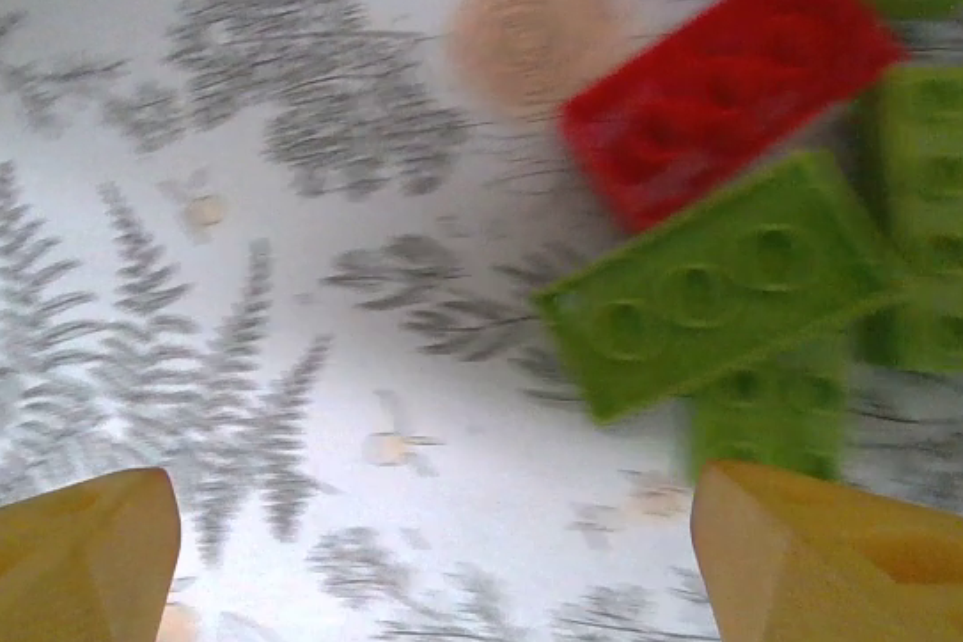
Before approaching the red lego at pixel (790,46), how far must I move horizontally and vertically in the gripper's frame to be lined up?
75 millimetres to the right, 47 millimetres up.
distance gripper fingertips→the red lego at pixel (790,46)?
117 millimetres.
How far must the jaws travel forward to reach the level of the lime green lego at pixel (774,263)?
49 millimetres.
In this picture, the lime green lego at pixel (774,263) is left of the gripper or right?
Right.
